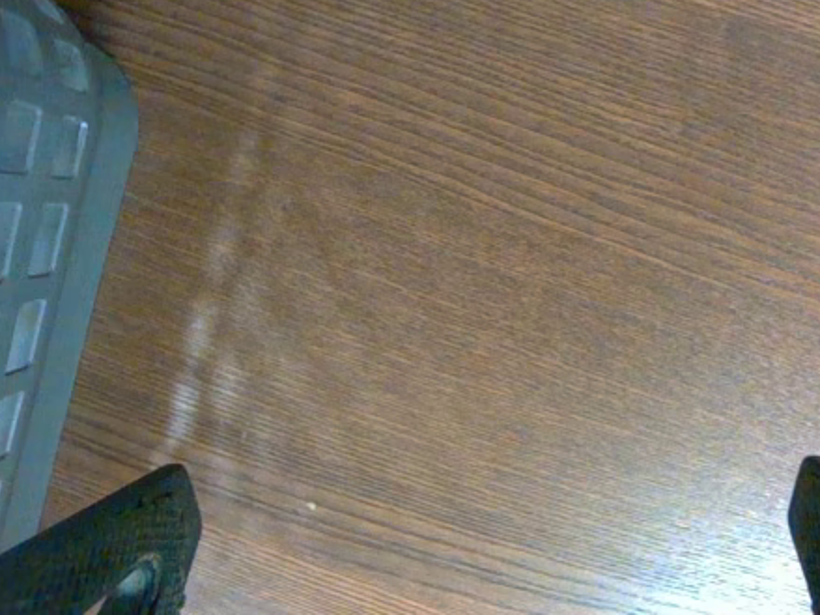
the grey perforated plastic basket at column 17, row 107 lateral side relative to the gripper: Left
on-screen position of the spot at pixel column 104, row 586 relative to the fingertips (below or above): Below
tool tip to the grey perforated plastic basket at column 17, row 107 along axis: 11.7 centimetres
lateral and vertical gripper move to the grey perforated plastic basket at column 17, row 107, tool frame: Left by 14.6 centimetres; up by 3.9 centimetres
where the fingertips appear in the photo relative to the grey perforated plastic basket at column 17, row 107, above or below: Below
